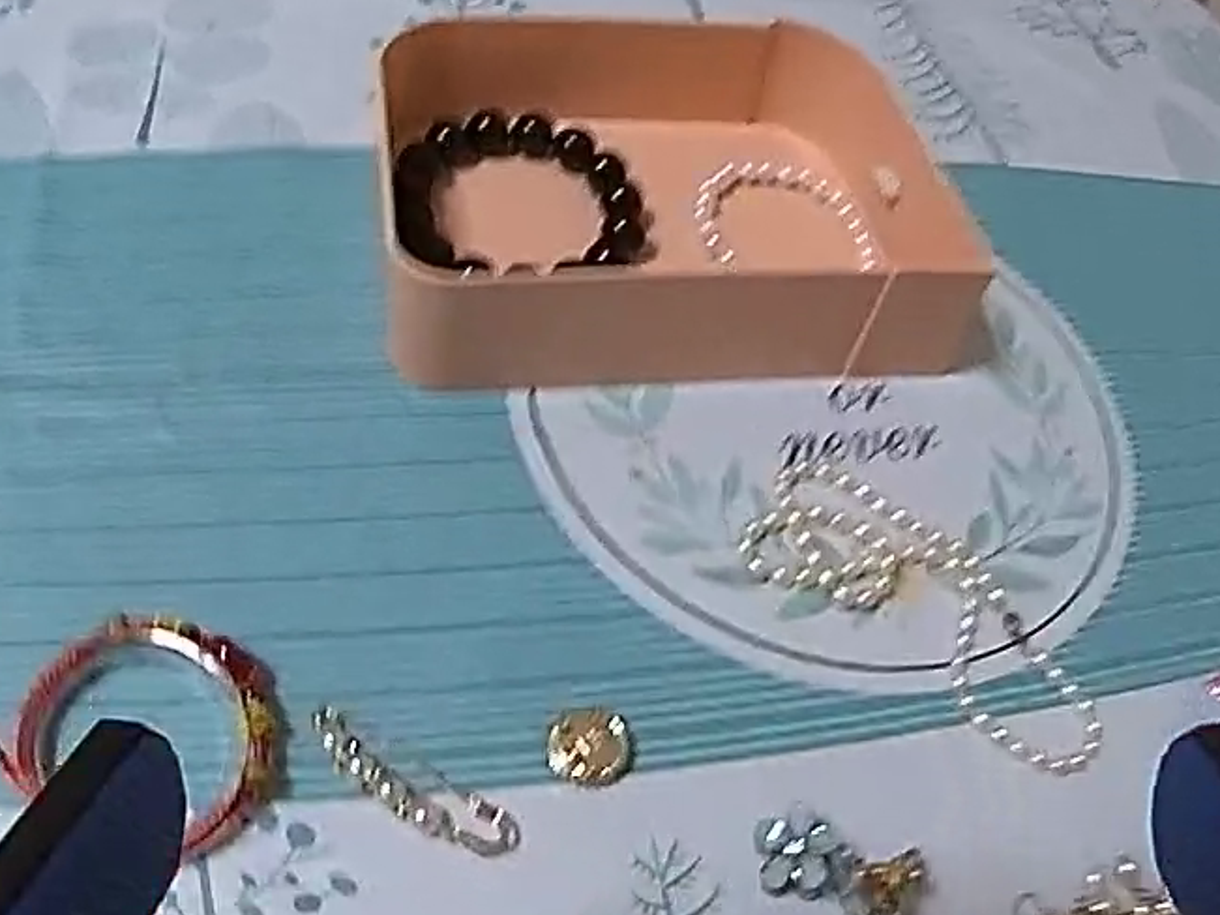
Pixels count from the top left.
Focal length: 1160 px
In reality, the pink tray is 7.1 inches wide.
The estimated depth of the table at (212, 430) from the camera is 12.0 inches.
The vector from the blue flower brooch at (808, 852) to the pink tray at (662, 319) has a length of 5.9 inches.
